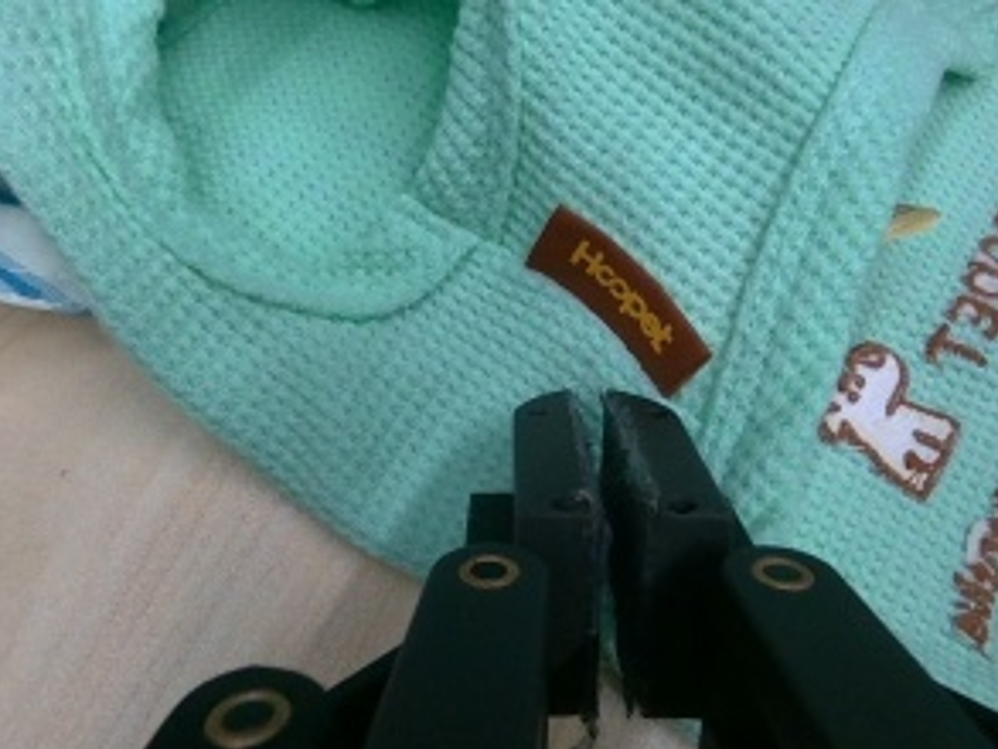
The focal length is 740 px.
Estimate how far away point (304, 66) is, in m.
0.11
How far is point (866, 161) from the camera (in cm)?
9.8
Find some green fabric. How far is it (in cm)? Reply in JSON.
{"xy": [298, 165], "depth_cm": 10.3}
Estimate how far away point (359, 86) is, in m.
0.11
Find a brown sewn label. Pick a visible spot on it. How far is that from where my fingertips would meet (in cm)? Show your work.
Where the fingertips would meet: pixel (587, 457), depth ≈ 11.4 cm
Brown sewn label: pixel (577, 257), depth ≈ 9.9 cm
Ahead = object depth - fingertip depth = 9.9 - 11.4 = -1.5 cm
Right of the fingertips ≈ -0.3 cm
Down from the fingertips ≈ -2.8 cm
Total distance = sqrt(ahead^2 + right^2 + down^2) = sqrt((-1.5)^2 + (-0.3)^2 + (-2.8)^2) = 3.2 cm
